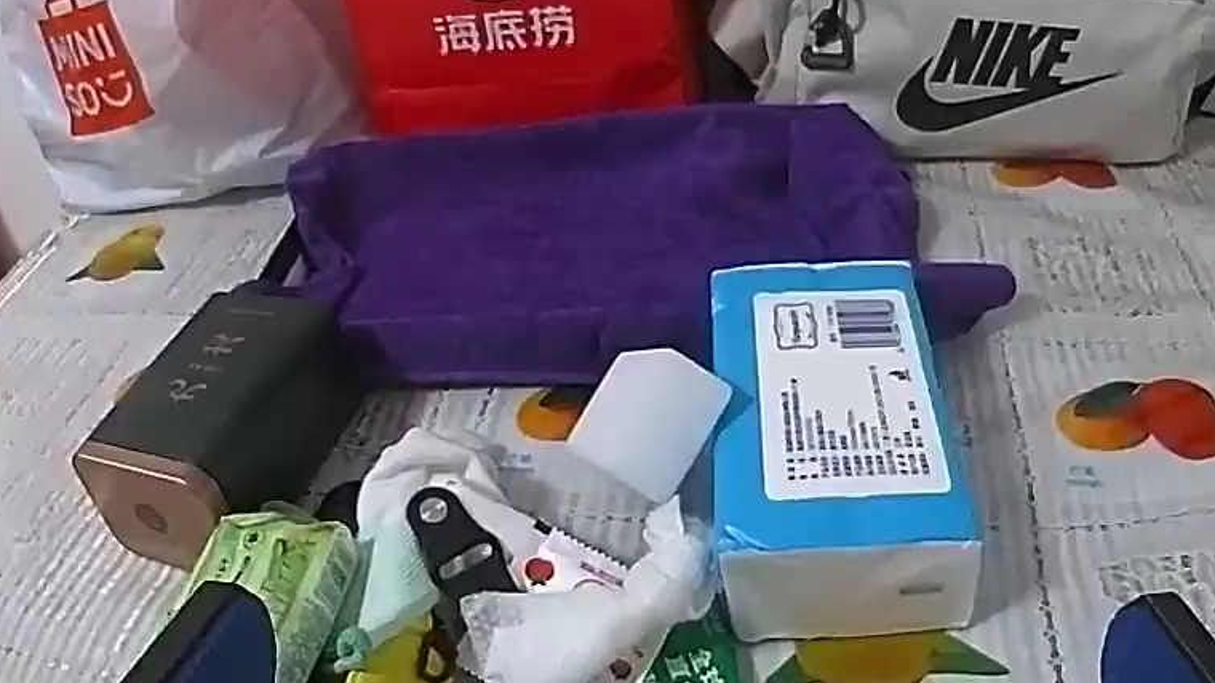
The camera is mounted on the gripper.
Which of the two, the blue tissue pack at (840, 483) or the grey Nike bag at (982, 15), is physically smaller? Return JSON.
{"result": "blue tissue pack"}
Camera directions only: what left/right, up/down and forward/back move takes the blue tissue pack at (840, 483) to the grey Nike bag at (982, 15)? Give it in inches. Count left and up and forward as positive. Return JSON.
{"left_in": -5.0, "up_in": 9.4, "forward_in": 9.3}
